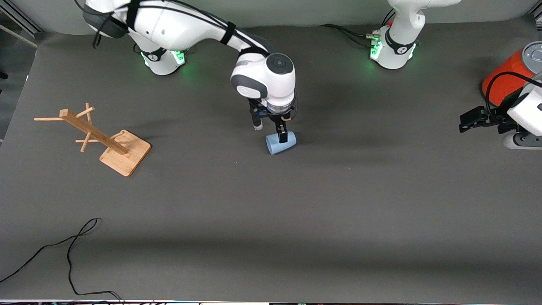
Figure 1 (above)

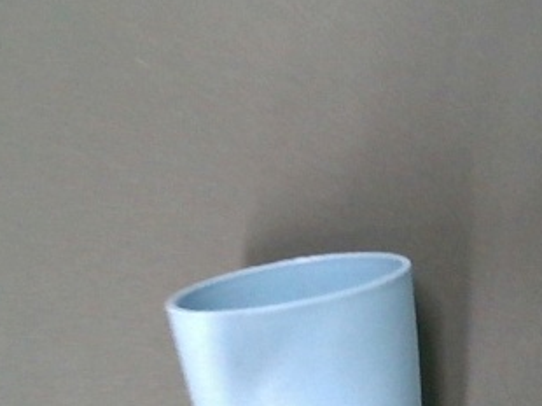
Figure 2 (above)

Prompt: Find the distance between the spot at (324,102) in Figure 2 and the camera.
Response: The camera is separated from the spot at (324,102) in Figure 2 by 0.262 m.

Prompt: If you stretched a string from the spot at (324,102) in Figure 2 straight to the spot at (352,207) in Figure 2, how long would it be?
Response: The distance separating the spot at (324,102) in Figure 2 and the spot at (352,207) in Figure 2 is roughly 0.041 m.

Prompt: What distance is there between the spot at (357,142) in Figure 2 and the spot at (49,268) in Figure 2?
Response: The straight-line distance between the spot at (357,142) in Figure 2 and the spot at (49,268) in Figure 2 is 0.134 m.

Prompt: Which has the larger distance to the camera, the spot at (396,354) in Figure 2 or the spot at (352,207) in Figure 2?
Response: Checking the spot at (396,354) in Figure 2 against the spot at (352,207) in Figure 2, the farther from the camera turns out to be the spot at (352,207) in Figure 2.

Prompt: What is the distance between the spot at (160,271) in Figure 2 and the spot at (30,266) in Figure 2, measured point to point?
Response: Measured point to point, the spot at (160,271) in Figure 2 and the spot at (30,266) in Figure 2 are 0.054 m apart.

